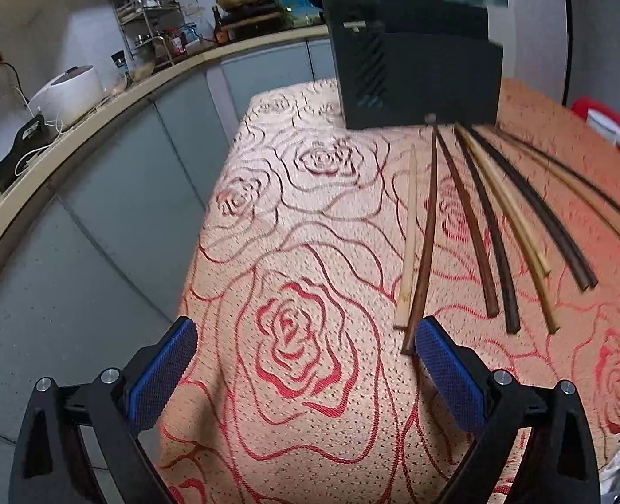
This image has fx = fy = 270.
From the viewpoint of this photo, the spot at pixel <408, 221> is 188mm away.
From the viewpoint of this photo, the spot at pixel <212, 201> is 250mm away.
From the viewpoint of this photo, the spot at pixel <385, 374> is 123mm away.
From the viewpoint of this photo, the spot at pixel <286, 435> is 110mm away.
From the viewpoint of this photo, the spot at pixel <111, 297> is 462mm away.
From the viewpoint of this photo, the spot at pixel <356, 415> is 112mm away.
